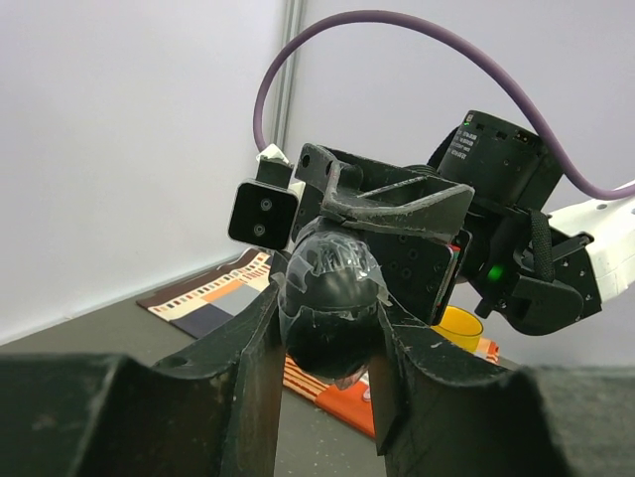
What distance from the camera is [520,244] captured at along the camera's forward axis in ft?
0.831

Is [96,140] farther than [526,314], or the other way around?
[96,140]

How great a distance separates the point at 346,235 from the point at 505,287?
0.611 feet

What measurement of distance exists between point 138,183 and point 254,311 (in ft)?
2.119

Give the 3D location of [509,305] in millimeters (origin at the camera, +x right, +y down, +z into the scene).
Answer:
(127, 45, 262)

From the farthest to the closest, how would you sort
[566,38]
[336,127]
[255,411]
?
[336,127] → [566,38] → [255,411]

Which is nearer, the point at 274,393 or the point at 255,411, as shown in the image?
the point at 255,411

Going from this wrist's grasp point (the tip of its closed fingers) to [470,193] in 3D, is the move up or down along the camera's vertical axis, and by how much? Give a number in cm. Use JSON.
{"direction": "up", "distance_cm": 3.9}

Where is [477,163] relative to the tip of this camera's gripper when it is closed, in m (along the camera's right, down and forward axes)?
(0.095, -0.066, 0.091)

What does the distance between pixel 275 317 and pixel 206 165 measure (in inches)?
28.83

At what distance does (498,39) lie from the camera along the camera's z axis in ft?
2.178

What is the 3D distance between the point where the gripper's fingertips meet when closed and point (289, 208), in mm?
119

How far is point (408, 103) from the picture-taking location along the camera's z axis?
0.766 metres

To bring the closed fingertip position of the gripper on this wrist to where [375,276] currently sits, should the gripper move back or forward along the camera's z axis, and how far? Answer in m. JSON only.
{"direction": "back", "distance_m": 0.036}

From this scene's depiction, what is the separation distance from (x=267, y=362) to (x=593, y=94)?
732 millimetres

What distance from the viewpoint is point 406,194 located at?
0.172m

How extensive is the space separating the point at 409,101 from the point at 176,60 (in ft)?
1.430

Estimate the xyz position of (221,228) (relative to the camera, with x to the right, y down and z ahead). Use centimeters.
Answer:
(-23.1, -2.5, 88.6)

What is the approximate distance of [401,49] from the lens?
2.461ft

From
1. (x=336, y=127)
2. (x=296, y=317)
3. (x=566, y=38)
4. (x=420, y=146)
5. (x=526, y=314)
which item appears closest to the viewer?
(x=296, y=317)

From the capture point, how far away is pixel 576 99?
0.627 meters

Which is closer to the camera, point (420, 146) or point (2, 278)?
point (2, 278)

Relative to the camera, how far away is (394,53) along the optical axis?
0.759 meters

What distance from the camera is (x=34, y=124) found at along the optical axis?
509 millimetres

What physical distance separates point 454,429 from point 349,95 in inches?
33.11

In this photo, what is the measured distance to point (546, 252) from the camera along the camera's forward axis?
246 millimetres

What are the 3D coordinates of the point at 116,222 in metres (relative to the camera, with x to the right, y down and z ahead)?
(-0.351, -0.029, 0.656)
